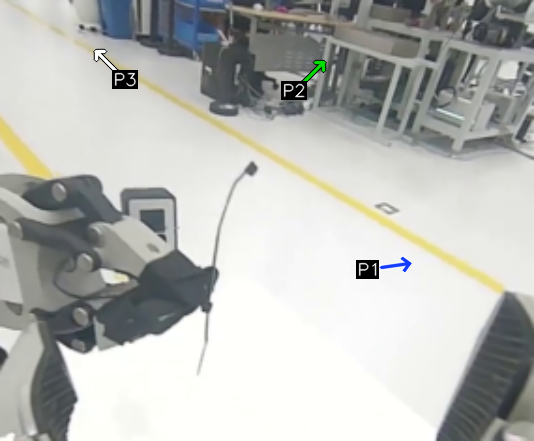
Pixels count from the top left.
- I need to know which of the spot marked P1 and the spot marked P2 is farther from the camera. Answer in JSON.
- {"result": "spot marked P2"}
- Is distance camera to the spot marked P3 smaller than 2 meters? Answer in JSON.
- {"result": false}
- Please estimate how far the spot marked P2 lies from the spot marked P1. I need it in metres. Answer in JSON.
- {"result_m": 2.69}
